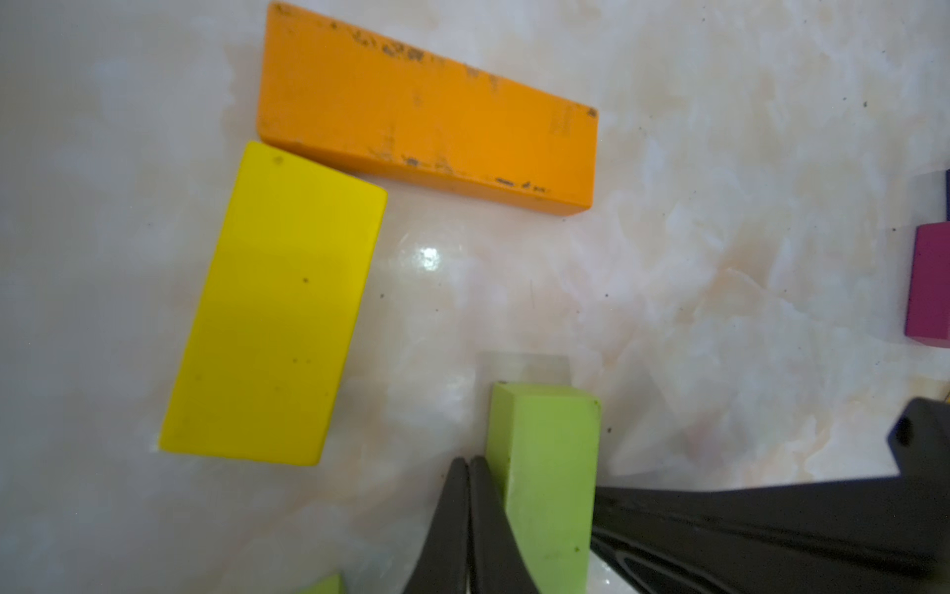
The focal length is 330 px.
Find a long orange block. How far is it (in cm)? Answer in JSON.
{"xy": [426, 108], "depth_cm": 8.1}
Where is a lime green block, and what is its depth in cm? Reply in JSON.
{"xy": [545, 463], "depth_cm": 8.6}
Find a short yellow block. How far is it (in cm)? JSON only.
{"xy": [273, 309], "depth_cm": 6.9}
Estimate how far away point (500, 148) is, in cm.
8.7
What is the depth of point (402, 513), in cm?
9.2
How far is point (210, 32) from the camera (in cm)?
7.8
